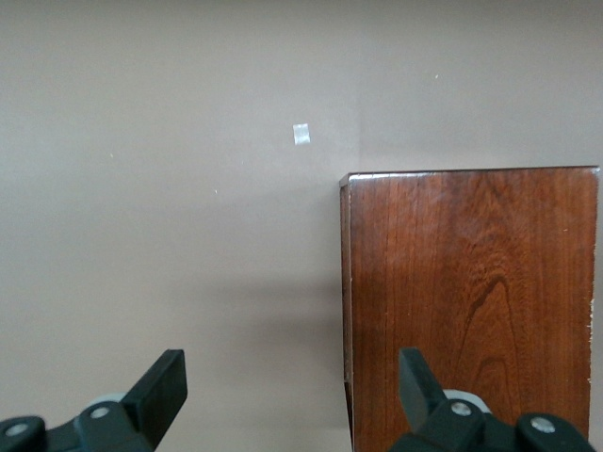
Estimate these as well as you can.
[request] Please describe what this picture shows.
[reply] A reddish-brown wood-grain object with a flat face stands against a plain greyish-beige surface with a small pale patch on it, and two black gripper jaws reach in from the bottom edge.
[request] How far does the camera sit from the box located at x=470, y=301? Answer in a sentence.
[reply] The box located at x=470, y=301 appears at a camera distance of 38.6cm.
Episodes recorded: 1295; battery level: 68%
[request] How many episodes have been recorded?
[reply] 1295 episodes have been recorded.
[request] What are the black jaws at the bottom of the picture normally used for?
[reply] They are normally used for gripping and holding objects.
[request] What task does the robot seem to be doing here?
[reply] The gripper is open near a brown wooden object, perhaps to grasp or move it, but the exact task isn't clear.
